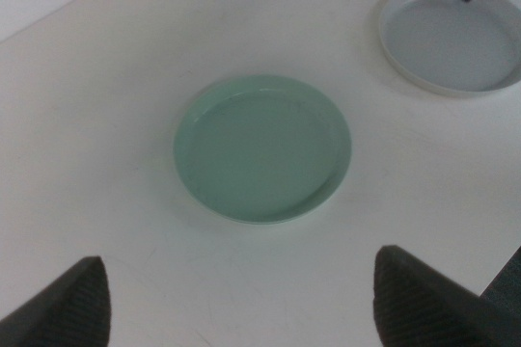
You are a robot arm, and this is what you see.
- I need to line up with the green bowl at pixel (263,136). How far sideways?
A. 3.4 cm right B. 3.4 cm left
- A
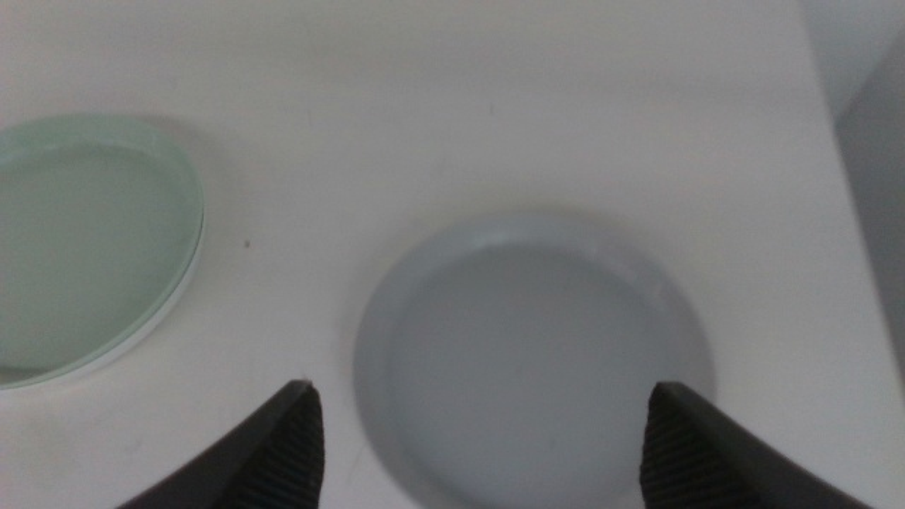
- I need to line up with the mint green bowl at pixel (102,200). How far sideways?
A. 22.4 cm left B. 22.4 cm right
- A
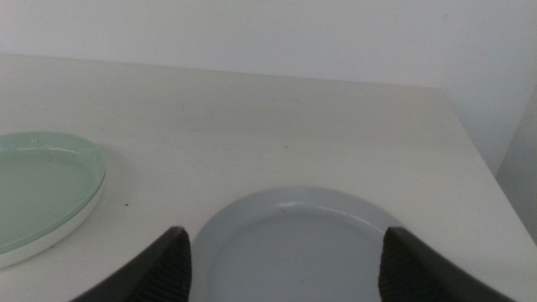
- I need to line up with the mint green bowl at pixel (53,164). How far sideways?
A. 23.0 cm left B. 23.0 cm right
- A
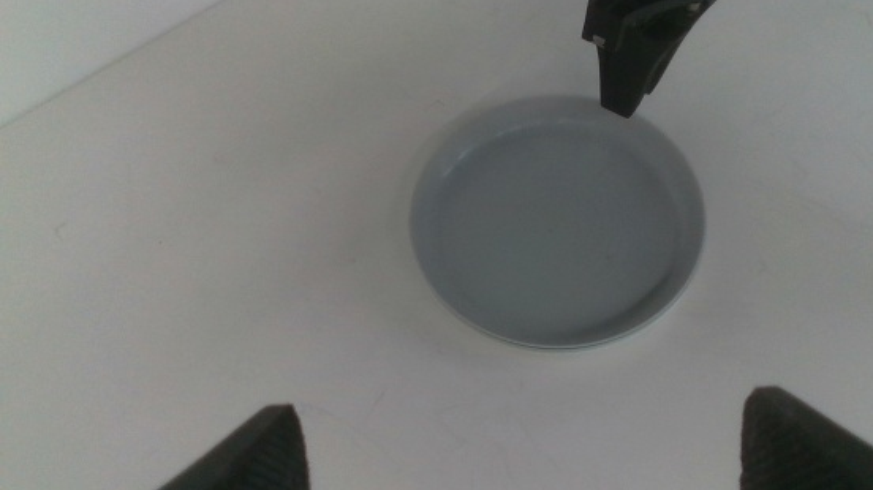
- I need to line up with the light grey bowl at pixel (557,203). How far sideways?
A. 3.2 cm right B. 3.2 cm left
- A
